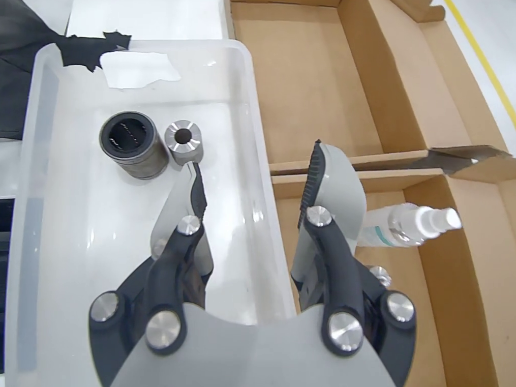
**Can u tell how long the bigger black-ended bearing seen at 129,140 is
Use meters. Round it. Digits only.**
0.08

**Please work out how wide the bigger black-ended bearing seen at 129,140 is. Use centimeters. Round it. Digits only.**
5

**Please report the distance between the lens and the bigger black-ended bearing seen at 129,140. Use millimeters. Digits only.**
265

